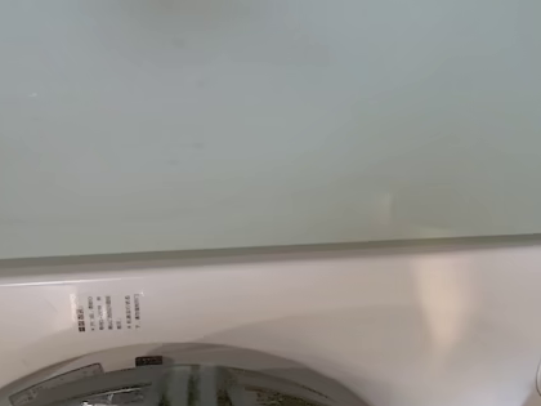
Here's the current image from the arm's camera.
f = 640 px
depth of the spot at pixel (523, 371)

534 mm.

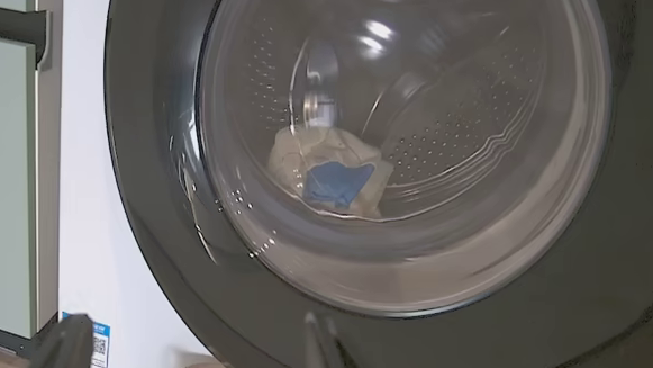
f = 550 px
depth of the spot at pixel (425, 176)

532 mm.

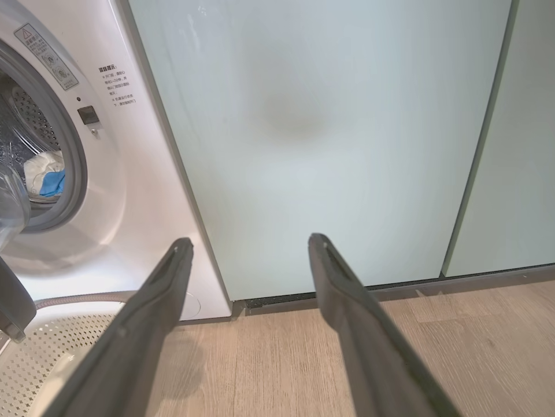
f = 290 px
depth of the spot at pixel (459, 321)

583 mm.

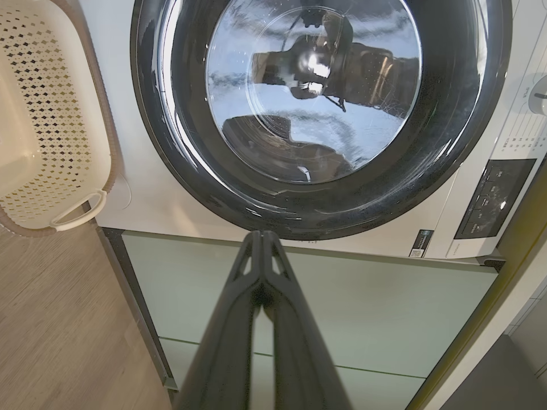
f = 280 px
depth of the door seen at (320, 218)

463 mm.

